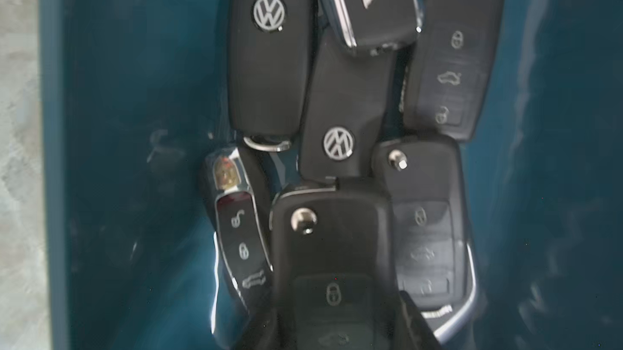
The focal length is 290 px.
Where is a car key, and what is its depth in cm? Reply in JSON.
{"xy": [453, 56], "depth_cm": 10.2}
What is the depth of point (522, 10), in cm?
11.6
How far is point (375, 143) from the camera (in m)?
0.108
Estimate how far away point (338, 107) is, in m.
0.107
